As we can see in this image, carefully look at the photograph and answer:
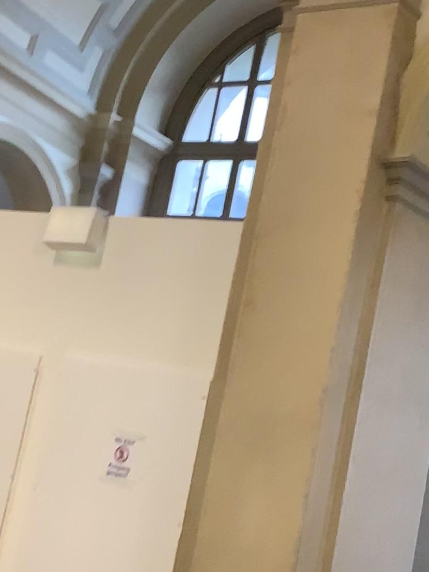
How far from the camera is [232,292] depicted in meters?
4.64

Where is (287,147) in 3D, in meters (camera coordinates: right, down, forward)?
(0.37, -0.70, 4.65)

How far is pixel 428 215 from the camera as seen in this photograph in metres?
4.69

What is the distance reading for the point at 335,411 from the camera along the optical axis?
4184mm

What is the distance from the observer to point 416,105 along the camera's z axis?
4.43 metres

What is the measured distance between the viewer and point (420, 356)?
4.57 m

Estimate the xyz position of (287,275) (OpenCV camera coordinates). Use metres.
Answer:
(0.36, -0.05, 4.42)

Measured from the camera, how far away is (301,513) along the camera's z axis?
4.04 meters

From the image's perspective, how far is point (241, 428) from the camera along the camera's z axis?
435 cm

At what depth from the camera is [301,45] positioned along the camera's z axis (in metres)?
4.72

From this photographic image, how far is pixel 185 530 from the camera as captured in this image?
444cm
